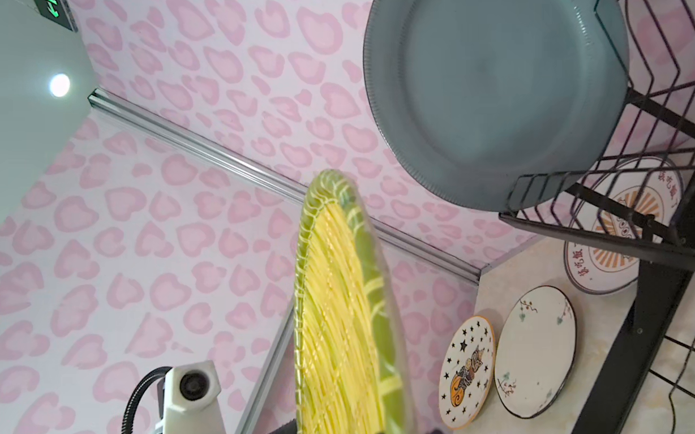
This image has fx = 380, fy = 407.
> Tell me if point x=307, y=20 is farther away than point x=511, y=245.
No
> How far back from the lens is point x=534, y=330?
Approx. 589 mm
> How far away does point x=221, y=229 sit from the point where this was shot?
Approx. 889 mm
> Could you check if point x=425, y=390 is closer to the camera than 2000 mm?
Yes
